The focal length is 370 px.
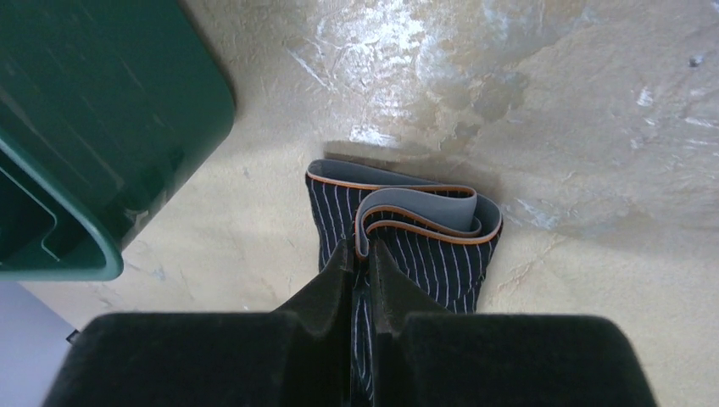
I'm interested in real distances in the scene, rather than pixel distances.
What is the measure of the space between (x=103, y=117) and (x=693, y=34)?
16.5 cm

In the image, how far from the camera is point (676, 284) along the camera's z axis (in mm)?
153

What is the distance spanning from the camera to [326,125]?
156 mm

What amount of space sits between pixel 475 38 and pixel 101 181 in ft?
0.391

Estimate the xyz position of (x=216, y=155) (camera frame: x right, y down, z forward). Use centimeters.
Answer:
(-7.8, -2.8, 19.2)

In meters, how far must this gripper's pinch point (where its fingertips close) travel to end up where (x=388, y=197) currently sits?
0.023

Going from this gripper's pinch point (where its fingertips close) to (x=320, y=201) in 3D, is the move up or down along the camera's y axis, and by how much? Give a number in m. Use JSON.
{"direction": "up", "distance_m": 0.019}

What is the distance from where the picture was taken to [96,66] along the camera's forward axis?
106 mm

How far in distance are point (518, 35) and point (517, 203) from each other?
0.220 feet

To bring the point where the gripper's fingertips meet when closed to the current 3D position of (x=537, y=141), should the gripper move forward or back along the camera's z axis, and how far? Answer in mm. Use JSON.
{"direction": "back", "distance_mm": 19}

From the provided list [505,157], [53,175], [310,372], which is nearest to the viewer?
[310,372]

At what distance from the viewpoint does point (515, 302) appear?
0.193 metres

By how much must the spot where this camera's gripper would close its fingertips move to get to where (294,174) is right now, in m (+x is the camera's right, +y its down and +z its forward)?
(-0.034, -0.033, 0.033)

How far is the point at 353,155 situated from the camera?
163 mm

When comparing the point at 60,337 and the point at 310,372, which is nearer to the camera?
the point at 310,372

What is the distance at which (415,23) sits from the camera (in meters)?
0.118

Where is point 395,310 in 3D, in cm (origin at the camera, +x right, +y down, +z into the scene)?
(0.6, 2.1, 7.8)

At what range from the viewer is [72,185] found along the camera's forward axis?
96mm

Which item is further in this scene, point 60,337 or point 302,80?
point 60,337

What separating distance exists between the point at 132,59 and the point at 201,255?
182 mm

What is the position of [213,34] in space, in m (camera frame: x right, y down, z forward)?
(-0.061, -0.069, 0.144)

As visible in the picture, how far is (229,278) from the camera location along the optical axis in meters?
0.282

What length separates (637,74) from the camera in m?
0.108

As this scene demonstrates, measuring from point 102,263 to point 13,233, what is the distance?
10.0 centimetres

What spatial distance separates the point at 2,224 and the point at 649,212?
281 millimetres

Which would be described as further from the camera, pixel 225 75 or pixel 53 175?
pixel 225 75

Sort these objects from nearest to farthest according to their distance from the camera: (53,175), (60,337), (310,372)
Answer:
(310,372) < (53,175) < (60,337)
